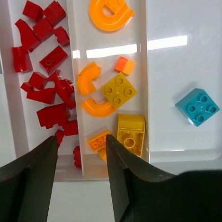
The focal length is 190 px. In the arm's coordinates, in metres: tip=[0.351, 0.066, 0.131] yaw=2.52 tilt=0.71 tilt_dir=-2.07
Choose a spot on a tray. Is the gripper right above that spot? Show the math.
Tray: pixel (182, 71)
Where the gripper would land: (92, 117)
Gap right in the picture ≈ 0.108 m
Gap up in the picture ≈ 0.057 m
Picture right, in the arm's axes = (cos(yaw), sin(yaw)) = (cos(2.52), sin(2.52)) = (-0.813, 0.582)
Picture up, in the arm's axes = (-sin(yaw), cos(yaw)) = (-0.582, -0.813)
Move = gap right × picture right + gap up × picture up = 0.108 × (-0.813, 0.582) + 0.057 × (-0.582, -0.813) = (-0.121, 0.017) m
New position = tip + move = (0.351, 0.066) + (-0.121, 0.017) = (0.230, 0.083) m
Length of the move = √((-0.121)² + 0.017²) = 0.122 m
Lined up (within 0.02 m)? 0.122 ≥ 0.02, so no
